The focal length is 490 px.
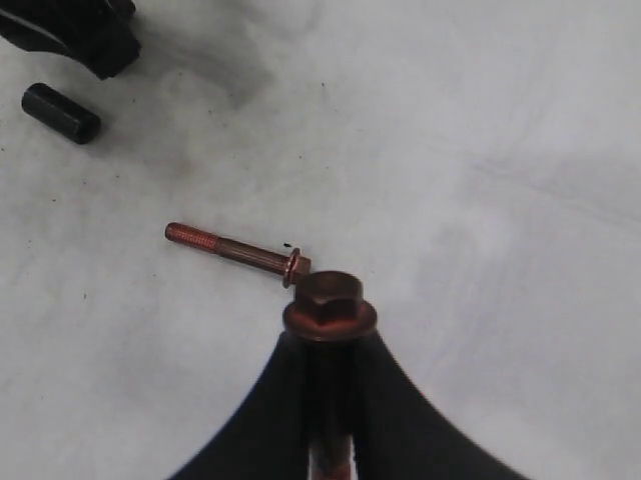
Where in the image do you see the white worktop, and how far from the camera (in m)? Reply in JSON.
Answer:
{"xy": [482, 150], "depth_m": 0.262}

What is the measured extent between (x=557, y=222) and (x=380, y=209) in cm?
9.2

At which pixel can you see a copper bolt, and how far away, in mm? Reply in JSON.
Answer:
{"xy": [330, 299], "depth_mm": 95}

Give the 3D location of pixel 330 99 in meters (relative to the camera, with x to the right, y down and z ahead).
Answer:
(0.003, -0.065, 0.265)

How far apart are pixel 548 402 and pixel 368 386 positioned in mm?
196

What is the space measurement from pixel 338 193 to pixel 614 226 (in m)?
0.144

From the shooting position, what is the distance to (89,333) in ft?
0.810

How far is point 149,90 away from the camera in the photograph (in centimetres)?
26.4

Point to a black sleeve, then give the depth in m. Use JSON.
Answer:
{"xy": [60, 112], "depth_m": 0.247}

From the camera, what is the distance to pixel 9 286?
250 millimetres

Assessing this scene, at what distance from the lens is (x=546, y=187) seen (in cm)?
26.0

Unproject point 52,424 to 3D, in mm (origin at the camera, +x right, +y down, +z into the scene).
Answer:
(-132, 100, 241)

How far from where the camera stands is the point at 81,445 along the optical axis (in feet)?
0.788

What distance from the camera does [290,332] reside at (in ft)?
0.323

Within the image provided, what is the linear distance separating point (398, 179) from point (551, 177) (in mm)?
81

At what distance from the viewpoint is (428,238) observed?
0.837ft

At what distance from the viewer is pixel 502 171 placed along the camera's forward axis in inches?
10.26
